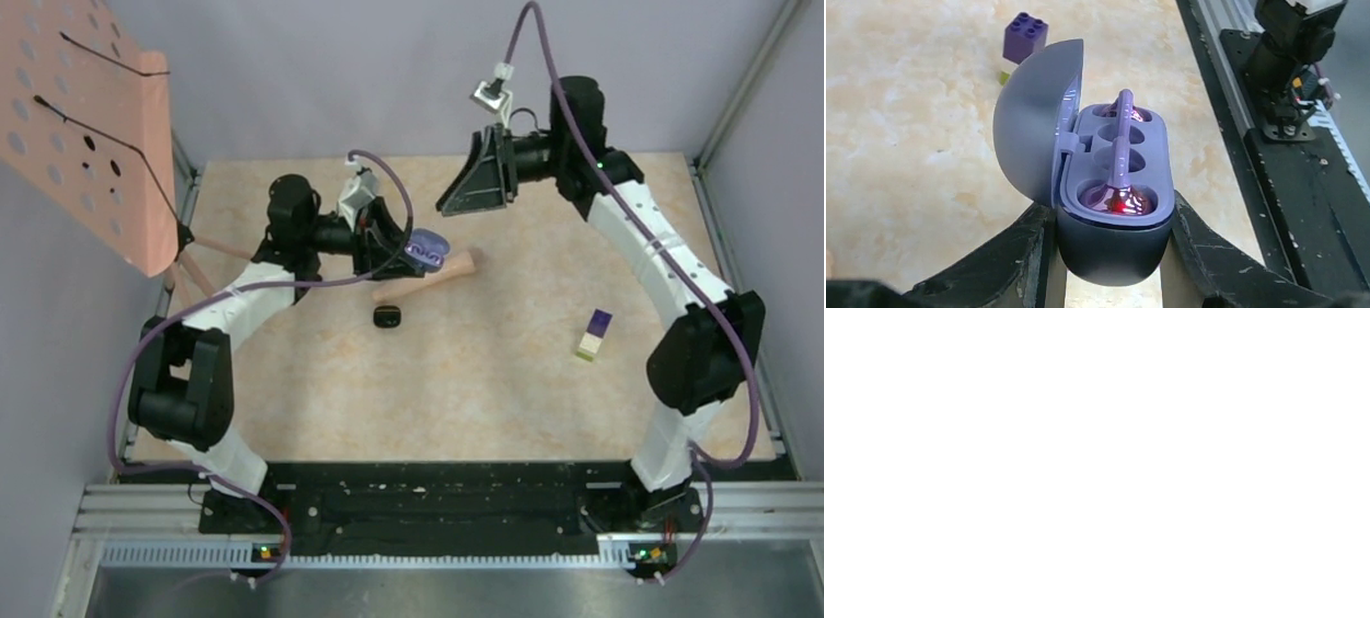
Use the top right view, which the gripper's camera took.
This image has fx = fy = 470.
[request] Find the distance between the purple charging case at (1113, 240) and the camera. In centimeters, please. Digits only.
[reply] 10.4
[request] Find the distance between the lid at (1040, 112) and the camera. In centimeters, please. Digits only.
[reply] 12.0
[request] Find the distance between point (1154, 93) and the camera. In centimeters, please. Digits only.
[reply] 56.1
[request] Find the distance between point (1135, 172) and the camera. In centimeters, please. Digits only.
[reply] 12.5
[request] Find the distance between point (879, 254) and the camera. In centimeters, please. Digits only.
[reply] 37.9
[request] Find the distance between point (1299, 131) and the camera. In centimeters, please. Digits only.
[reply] 56.0
